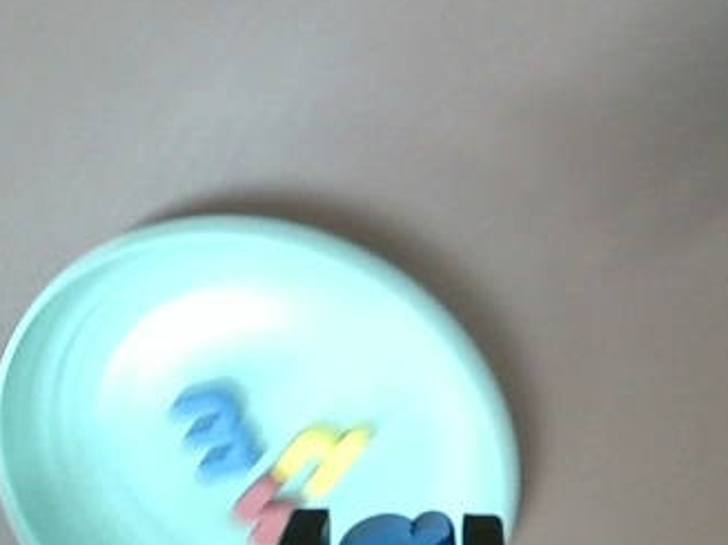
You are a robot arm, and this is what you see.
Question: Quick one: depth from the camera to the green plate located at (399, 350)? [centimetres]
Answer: 32.2 centimetres

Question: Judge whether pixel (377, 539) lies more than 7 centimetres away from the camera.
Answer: yes

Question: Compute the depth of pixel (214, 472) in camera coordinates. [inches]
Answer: 13.9 inches

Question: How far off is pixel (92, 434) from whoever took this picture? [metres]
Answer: 0.360 metres

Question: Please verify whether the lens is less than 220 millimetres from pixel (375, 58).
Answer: no

